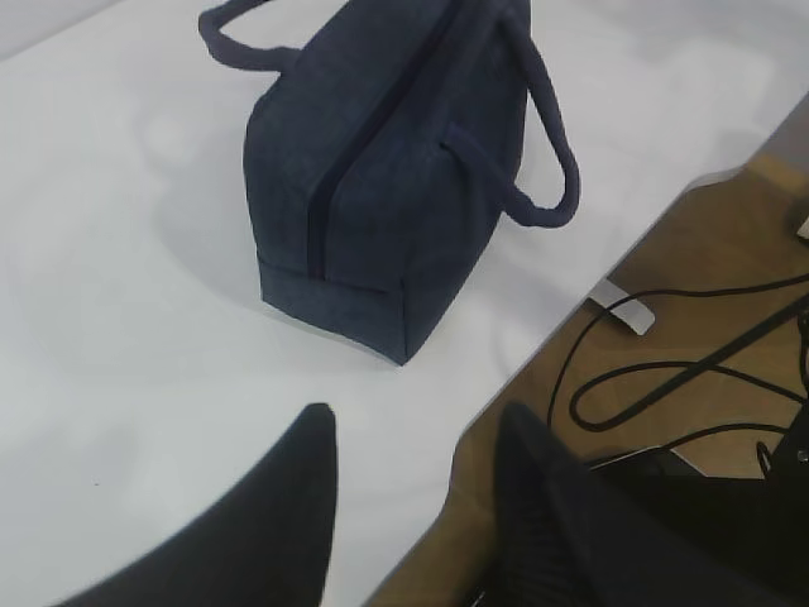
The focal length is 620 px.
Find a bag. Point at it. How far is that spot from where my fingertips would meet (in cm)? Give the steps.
Where the fingertips would meet: at (418, 467), depth: about 12.0 cm
Bag: at (383, 144), depth: about 32.8 cm
Forward = object depth - fingertip depth = 32.8 - 12.0 = 20.8 cm
Right of the fingertips: about -1.4 cm
Down from the fingertips: about -10.8 cm
Total distance = sqrt(forward^2 + right^2 + down^2) = sqrt(20.8^2 + (-1.4)^2 + (-10.8)^2) = 23.5 cm
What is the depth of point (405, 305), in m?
0.390
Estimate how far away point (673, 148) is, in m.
0.567
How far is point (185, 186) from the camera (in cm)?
54.1
